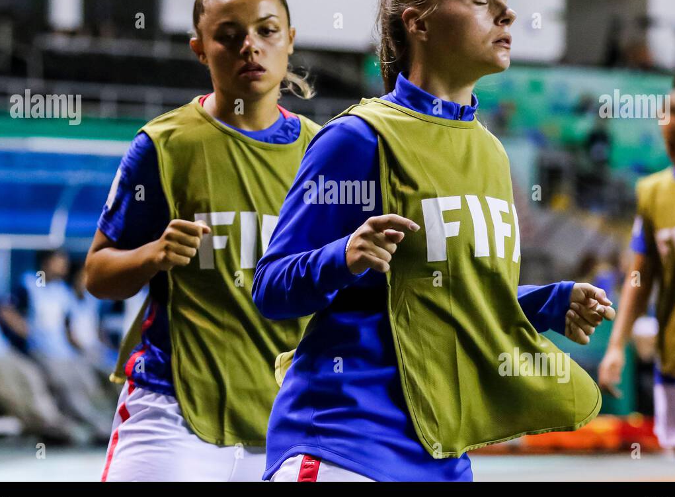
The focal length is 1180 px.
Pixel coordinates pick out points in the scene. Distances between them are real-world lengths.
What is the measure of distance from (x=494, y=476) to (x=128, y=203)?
686 centimetres

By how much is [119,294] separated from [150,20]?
12.0m

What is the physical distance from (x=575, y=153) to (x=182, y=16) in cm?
552

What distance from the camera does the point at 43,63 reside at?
42.2 ft

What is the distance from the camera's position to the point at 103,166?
1152 cm

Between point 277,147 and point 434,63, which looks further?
point 277,147

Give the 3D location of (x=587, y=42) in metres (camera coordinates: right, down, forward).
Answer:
(3.21, -2.64, 15.11)

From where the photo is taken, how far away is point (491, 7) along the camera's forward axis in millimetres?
2546

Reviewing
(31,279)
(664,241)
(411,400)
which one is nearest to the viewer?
(411,400)

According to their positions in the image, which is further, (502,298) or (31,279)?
(31,279)

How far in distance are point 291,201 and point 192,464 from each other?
0.94m

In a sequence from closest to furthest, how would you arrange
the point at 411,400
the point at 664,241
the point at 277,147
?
the point at 411,400, the point at 277,147, the point at 664,241

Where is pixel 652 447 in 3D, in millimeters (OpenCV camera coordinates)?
(3284, 2076, 12345)

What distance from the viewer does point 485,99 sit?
13092mm

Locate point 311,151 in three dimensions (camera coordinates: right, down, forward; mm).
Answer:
(-55, -200, 2436)

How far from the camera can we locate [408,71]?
268 centimetres

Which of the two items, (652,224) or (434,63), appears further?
(652,224)

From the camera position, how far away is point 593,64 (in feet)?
47.3

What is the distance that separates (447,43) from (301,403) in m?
0.83

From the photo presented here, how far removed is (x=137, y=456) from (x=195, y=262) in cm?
53

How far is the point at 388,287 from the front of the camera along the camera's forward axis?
2.41 meters

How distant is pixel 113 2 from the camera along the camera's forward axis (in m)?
14.7

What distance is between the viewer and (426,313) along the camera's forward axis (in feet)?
7.95
